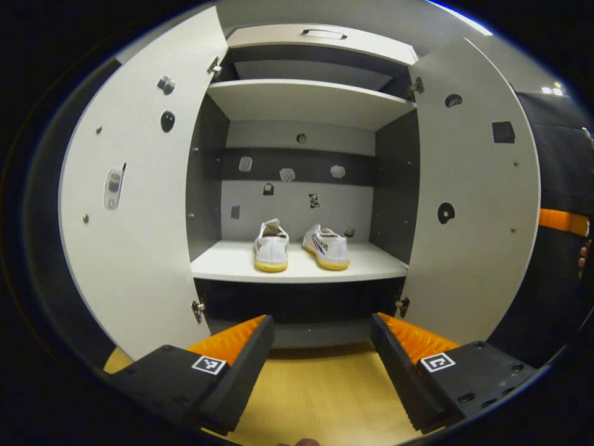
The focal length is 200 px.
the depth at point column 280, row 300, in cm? ~56.3 centimetres.
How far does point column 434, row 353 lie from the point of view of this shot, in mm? ~64 millimetres.
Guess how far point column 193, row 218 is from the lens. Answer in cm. ~41.1 centimetres.
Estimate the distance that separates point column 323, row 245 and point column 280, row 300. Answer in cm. ~29.0 centimetres.
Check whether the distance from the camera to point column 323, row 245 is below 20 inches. Yes.
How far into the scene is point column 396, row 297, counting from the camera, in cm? ~39.5 centimetres.
